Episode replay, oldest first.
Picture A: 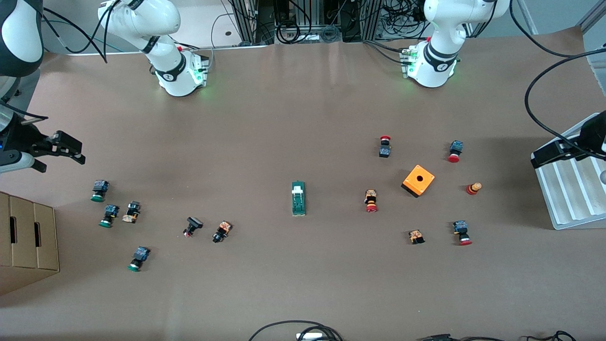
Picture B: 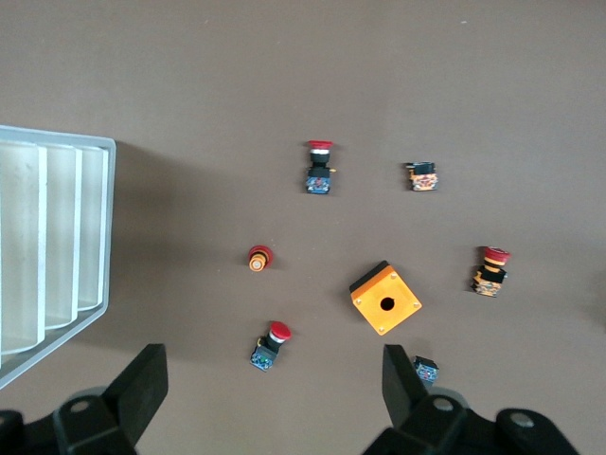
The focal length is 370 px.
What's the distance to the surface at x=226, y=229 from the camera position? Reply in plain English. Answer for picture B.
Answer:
Somewhere near 59.0 cm.
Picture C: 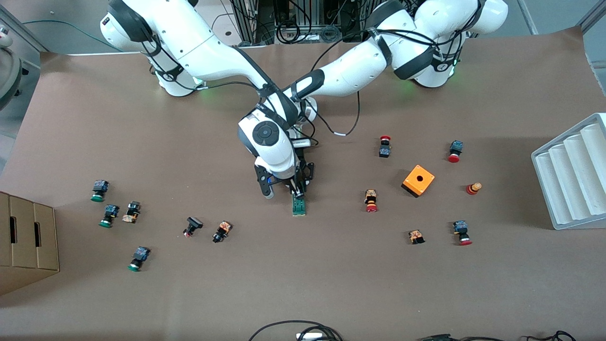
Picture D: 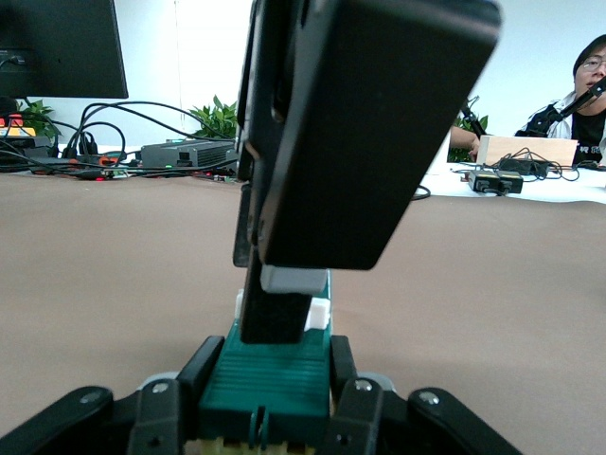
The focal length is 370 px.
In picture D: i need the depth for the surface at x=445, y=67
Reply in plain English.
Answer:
Its depth is about 7.6 cm.
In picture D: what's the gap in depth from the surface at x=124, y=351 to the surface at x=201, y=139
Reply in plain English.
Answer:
Close to 69.6 cm.
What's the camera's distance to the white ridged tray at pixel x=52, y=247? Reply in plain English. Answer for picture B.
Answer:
It's about 47.4 cm away.
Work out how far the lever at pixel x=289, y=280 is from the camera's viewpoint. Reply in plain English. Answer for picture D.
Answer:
I'd say 11.7 cm.
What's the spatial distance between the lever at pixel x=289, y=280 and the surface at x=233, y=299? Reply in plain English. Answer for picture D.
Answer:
It comes to 14.3 cm.
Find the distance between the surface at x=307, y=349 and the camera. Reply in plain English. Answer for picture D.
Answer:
Around 14.1 cm.
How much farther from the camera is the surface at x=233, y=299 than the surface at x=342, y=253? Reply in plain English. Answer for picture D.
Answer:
It's 14.3 cm farther away.
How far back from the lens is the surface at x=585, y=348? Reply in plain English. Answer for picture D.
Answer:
20.7 cm, roughly.
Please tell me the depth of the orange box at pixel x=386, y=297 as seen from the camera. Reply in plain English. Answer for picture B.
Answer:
Close to 54.3 cm.
